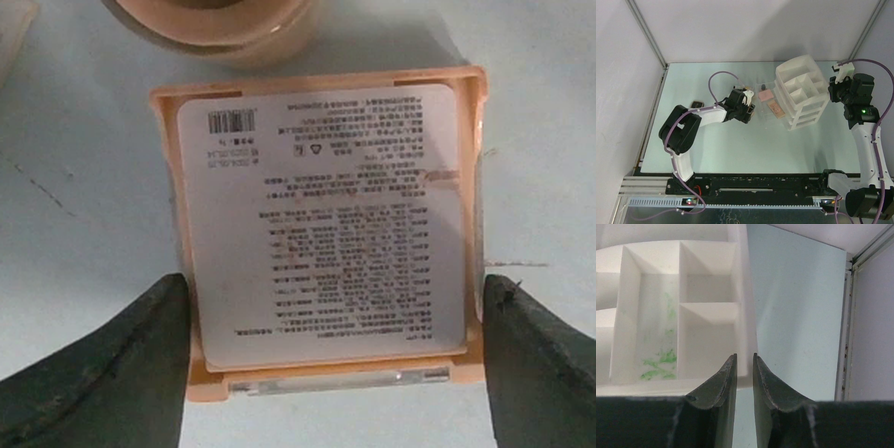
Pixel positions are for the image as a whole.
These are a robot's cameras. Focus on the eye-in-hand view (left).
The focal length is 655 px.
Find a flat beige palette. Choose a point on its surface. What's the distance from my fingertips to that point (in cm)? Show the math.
Where the fingertips would meet: at (340, 291), depth ≈ 14.9 cm
Flat beige palette: at (330, 233), depth ≈ 13.5 cm
Ahead = object depth - fingertip depth = 13.5 - 14.9 = -1.4 cm
Right of the fingertips ≈ -0.2 cm
Down from the fingertips ≈ -1.3 cm
Straight-line distance = √(ahead² + right² + down²) = √((-1.4)² + (-0.2)² + (-1.3)²) = 1.9 cm
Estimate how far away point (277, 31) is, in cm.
9.7
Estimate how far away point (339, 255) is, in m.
0.136
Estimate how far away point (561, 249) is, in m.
0.154
